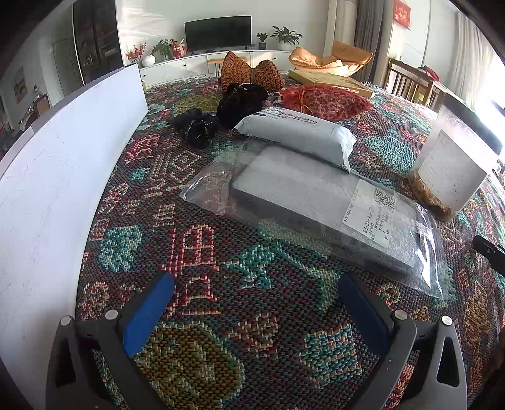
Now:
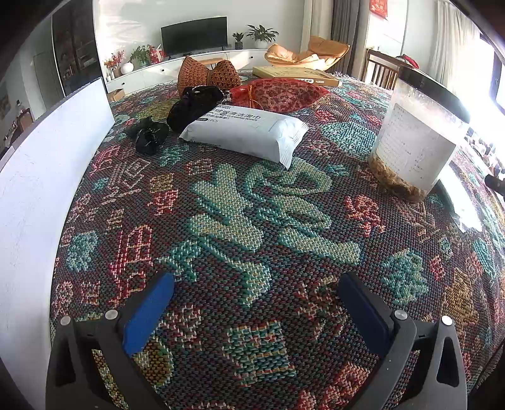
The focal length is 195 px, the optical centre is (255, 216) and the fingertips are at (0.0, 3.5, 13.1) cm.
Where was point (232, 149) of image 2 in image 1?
[292, 148]
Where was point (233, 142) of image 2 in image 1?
[295, 140]
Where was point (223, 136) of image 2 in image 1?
[284, 133]
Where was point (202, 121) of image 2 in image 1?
[260, 116]
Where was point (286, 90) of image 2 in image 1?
[336, 99]
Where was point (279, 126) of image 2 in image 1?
[338, 132]
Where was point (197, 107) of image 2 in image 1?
[250, 104]
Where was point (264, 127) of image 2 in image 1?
[325, 130]
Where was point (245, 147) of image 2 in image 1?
[307, 146]
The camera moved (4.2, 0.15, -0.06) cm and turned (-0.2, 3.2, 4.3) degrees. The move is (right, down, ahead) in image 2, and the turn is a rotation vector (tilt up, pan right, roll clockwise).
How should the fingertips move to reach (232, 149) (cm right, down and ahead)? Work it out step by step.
In image 1: (292, 148)
Lens distortion: small
Corrected for the turn = (292, 148) rotated by (0.2, -3.2, -4.3) degrees = (276, 146)
Shift in x = 276 − 232 = 44 px
Pixels from centre = 276 − 255 = 21 px
Depth = (focal length × move right − pixels from centre × move ahead) / shift = (195 × 4.2 − 21 × (-0.06)) / 44 = (819 − (-1.26)) / 44 = 820.26 / 44 = 18.6 cm
Right of the camera ≈ -2.3 cm
Down from the camera ≈ -6.7 cm
From the fingertips = (right, down, depth) − fingertips = (-2.3, -6.7, 18.6) − (0.0, 3.5, 13.1) = (-2.3, -10.2, 5.5) cm
Between the fingers? no
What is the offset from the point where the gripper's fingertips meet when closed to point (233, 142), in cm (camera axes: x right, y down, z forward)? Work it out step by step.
In image 1: (295, 140)
Lens distortion: small
Corrected for the turn = (295, 140) rotated by (0.2, -3.2, -4.3) degrees = (278, 138)
Shift in x = 278 − 233 = 45 px
Pixels from centre = 278 − 255 = 23 px
Depth = (focal length × move right − pixels from centre × move ahead) / shift = (195 × 4.2 − 23 × (-0.06)) / 45 = (819 − (-1.38)) / 45 = 820.38 / 45 = 18.2 cm
Right of the camera ≈ -2.2 cm
Down from the camera ≈ -7.4 cm
From the fingertips = (right, down, depth) − fingertips = (-2.2, -7.4, 18.2) − (0.0, 3.5, 13.1) = (-2.2, -10.9, 5.1) cm
Between the fingers? no
